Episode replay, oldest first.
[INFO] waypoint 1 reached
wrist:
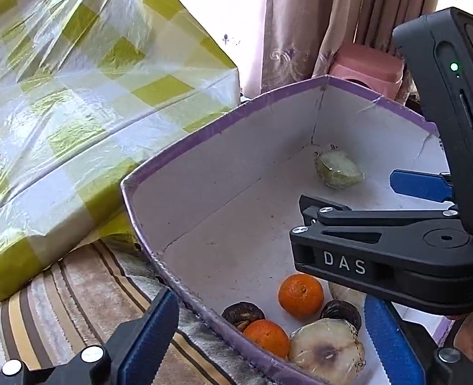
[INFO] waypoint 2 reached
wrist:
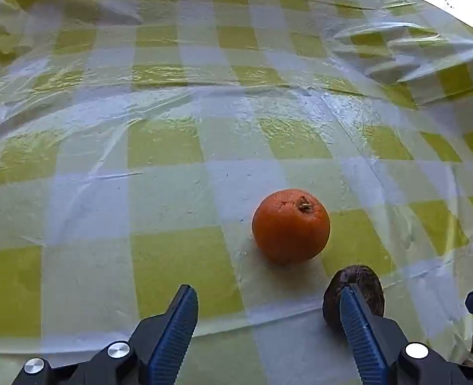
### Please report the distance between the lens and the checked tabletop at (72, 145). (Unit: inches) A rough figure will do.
8

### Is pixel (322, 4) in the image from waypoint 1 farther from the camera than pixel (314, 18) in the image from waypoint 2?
yep

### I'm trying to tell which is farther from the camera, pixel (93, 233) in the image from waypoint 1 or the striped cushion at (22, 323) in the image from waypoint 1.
pixel (93, 233) in the image from waypoint 1

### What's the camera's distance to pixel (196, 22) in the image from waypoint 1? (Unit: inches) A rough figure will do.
14

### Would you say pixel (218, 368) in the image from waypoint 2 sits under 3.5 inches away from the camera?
nope

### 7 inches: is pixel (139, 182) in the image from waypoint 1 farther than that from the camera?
yep

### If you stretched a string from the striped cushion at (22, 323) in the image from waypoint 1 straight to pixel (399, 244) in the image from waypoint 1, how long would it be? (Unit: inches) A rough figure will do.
9

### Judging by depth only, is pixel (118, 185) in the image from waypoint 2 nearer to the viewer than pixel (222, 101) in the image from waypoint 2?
yep

